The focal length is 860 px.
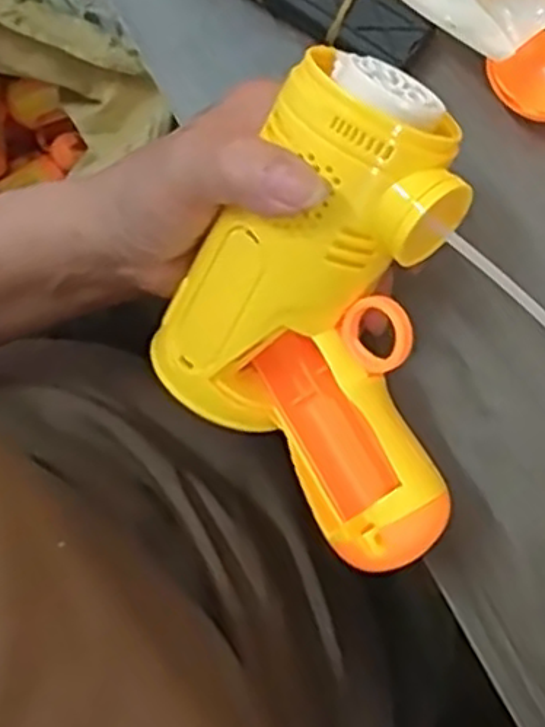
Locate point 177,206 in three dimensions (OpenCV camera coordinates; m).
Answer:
(-0.030, -0.051, 0.277)

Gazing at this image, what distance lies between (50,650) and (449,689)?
28.3cm

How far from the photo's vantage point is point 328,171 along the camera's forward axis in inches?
9.81

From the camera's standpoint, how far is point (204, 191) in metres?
0.265

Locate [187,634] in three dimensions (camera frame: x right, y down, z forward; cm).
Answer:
(-2.3, 7.9, 28.3)

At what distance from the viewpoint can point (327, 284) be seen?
272 mm

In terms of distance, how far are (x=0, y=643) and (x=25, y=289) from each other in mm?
140

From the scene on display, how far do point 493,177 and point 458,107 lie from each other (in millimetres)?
32

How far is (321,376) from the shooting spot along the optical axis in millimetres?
304

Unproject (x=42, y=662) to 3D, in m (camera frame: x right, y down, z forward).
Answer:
(-0.052, 0.068, 0.231)

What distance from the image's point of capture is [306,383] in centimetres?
31.2

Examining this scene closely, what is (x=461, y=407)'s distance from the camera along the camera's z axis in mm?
334

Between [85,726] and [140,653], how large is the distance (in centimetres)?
3.2

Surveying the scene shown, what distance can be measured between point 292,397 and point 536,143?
0.143 meters

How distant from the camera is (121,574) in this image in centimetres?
27.7

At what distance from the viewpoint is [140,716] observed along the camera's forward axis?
242 mm

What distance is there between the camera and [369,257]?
0.270m
